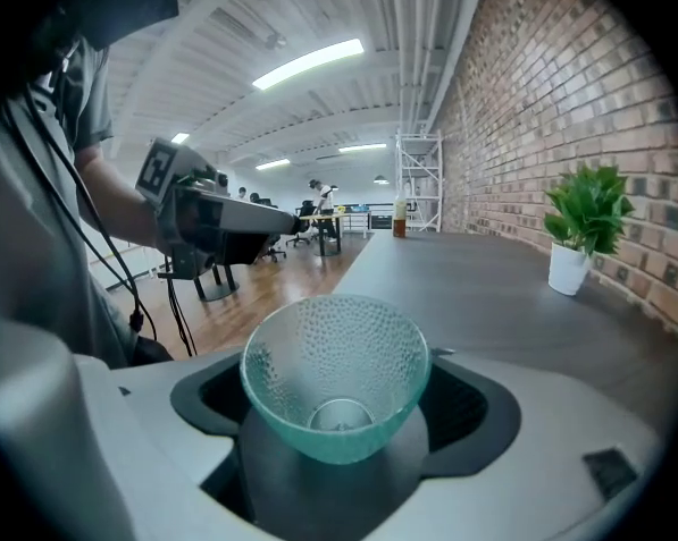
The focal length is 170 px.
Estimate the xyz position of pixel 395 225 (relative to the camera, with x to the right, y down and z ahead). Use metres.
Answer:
(0.269, -0.214, 0.775)

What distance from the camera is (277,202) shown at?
5.228 meters

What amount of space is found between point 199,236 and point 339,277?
7.009ft

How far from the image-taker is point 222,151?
3.743m

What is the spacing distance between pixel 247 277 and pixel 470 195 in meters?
2.924

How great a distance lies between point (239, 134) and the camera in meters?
3.136

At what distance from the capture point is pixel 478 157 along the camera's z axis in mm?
975

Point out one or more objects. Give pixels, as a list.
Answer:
- empty green dimpled glass cup (335, 371)

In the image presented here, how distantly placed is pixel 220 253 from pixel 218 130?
471.3 cm

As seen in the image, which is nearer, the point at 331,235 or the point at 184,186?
the point at 184,186

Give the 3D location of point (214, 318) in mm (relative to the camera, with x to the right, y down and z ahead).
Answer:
(-1234, 481, 1449)

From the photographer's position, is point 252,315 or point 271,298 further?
point 271,298

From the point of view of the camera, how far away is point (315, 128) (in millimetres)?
3129

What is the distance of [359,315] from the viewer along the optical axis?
9.0 centimetres

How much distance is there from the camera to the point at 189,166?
0.130m

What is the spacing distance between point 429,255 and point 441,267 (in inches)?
3.98

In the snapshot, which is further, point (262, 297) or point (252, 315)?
point (262, 297)

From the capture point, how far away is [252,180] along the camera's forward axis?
4783 millimetres
